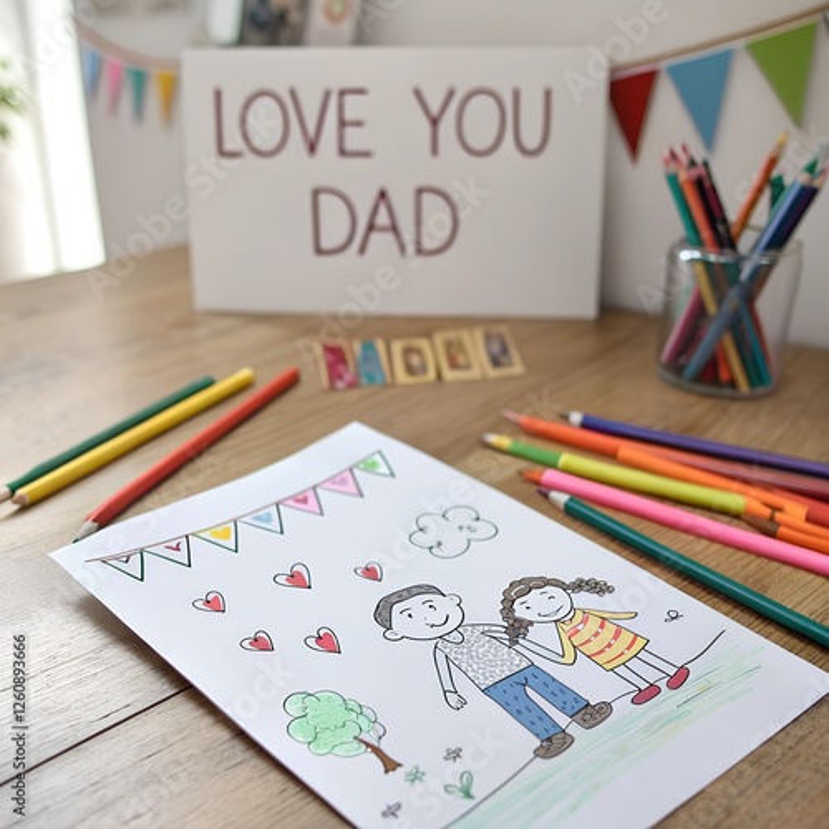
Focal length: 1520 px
the red colored pencil at (184,453) camera depth	836 millimeters
the yellow colored pencil at (131,438) distance to camera	849 millimeters
distance from camera to the colored pencil at (654,461)	823 millimeters
